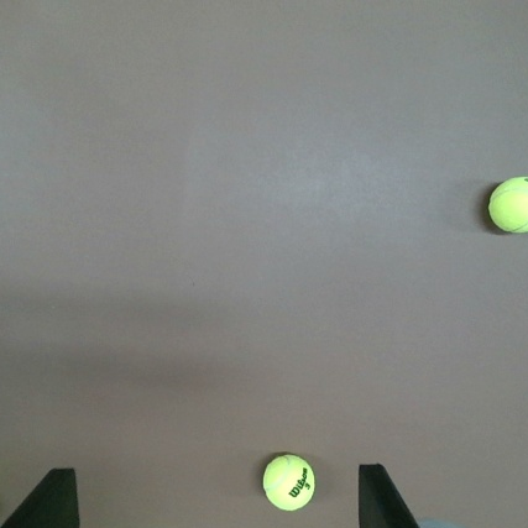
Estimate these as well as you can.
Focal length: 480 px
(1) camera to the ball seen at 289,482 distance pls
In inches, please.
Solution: 23.9 in
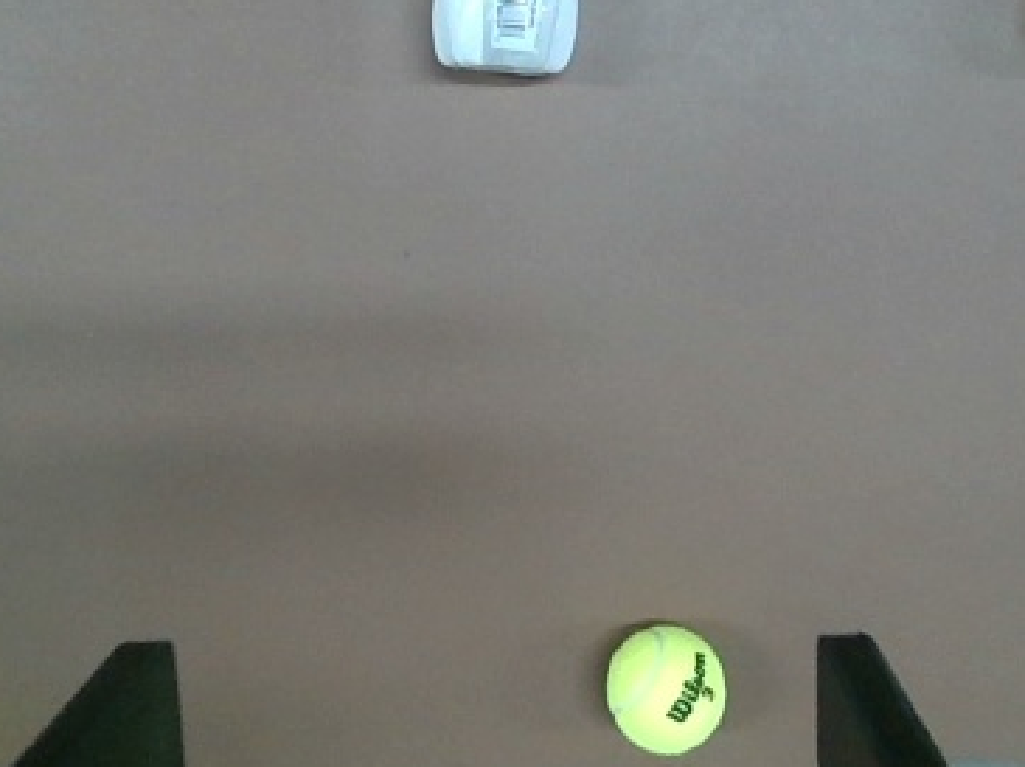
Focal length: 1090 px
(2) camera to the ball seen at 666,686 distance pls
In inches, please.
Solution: 23.5 in
